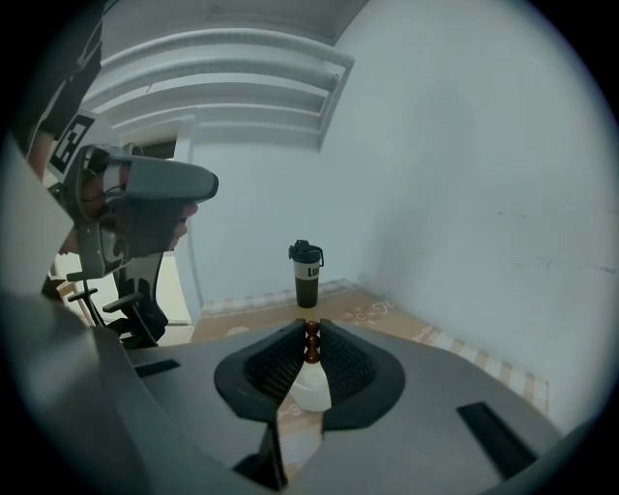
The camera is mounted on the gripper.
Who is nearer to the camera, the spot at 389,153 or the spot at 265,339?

The spot at 265,339.

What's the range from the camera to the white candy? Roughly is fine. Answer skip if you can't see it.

skip

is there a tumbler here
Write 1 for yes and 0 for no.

1

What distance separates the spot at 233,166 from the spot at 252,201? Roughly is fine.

About 28 cm.

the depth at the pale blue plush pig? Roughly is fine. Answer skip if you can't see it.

skip

